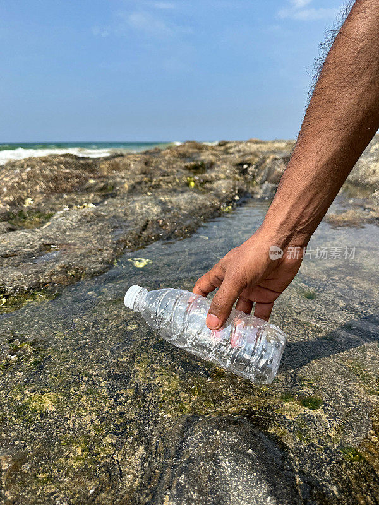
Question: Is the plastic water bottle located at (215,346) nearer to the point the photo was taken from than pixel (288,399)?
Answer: no

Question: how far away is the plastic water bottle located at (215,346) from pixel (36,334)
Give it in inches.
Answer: roughly 8.5 in

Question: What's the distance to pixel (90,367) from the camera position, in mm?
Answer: roughly 415 mm

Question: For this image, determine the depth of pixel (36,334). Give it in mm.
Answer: roughly 468 mm

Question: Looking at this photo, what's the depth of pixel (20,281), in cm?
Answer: roughly 57.5 cm

